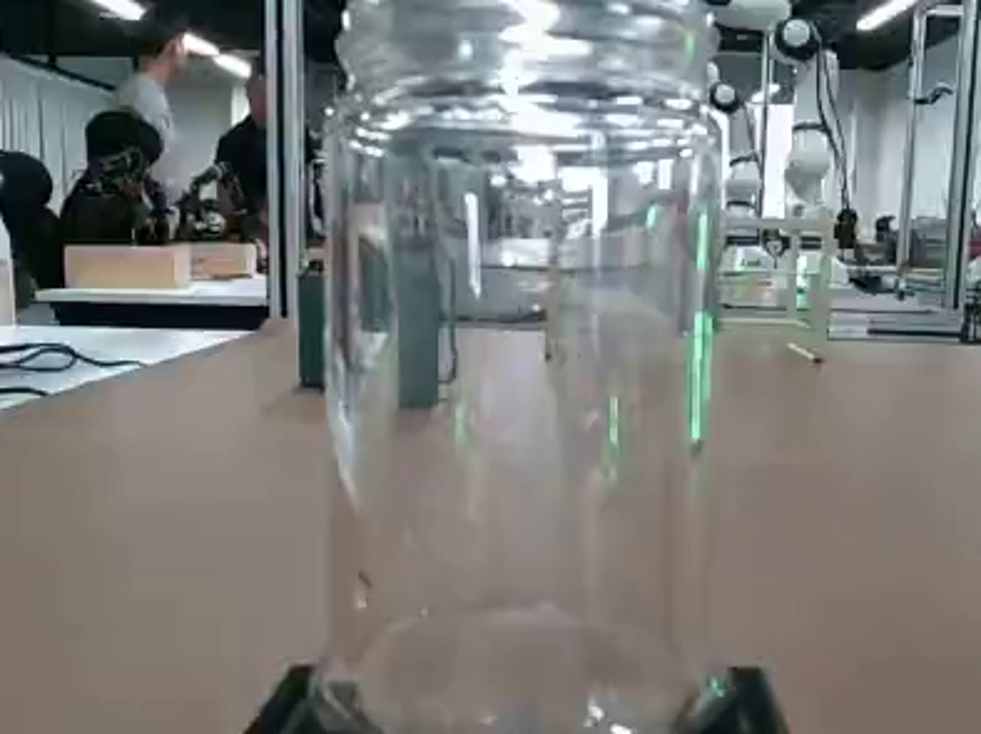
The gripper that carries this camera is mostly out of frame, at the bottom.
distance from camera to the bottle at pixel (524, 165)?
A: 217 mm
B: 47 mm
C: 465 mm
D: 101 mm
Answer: D: 101 mm
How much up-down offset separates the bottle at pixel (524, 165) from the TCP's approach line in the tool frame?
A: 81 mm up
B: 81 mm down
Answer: A: 81 mm up
